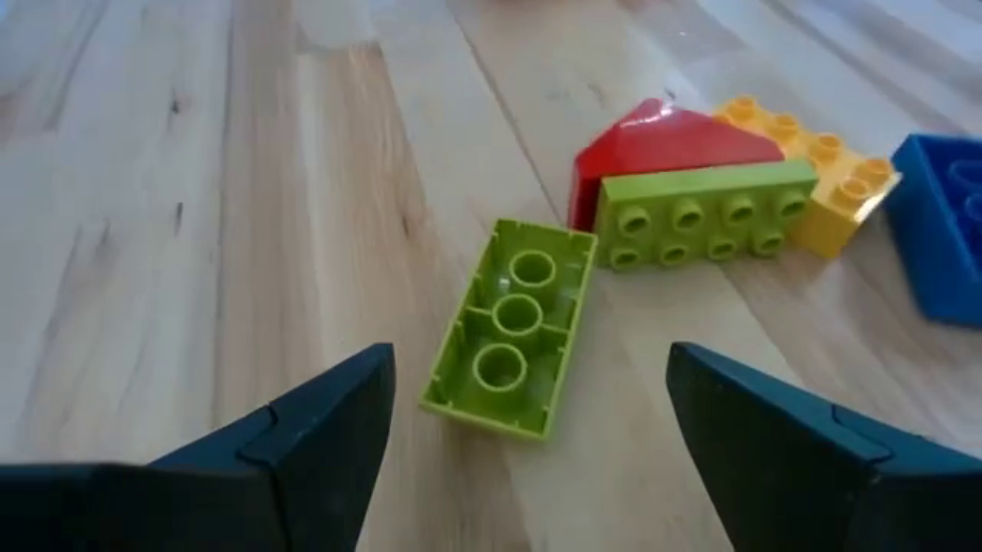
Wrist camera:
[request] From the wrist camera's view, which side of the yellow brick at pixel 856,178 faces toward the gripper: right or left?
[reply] left
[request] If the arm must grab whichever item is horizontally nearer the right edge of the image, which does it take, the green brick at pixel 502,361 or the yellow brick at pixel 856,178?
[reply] the yellow brick
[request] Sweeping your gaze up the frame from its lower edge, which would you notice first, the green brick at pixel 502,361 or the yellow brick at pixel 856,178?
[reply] the green brick
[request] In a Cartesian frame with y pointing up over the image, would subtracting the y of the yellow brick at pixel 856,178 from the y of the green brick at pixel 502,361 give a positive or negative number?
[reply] negative
